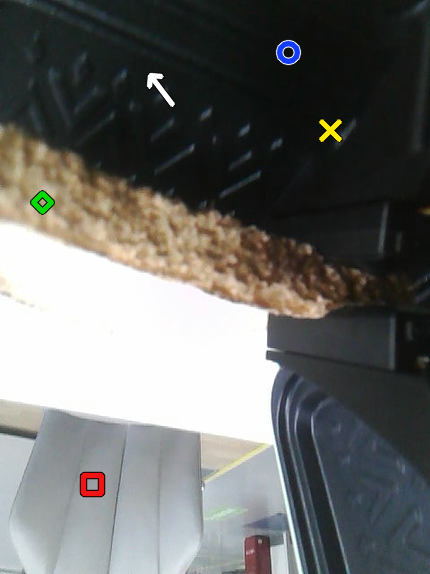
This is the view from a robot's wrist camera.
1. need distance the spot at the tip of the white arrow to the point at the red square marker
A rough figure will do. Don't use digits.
Fifty inches
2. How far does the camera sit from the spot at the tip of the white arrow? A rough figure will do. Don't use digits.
Five inches
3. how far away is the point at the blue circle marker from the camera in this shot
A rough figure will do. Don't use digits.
Four inches
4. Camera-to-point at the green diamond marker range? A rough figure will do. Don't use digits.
Three inches
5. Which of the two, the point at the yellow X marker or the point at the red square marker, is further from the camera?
The point at the red square marker
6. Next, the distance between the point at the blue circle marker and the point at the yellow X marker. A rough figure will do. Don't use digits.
One inch
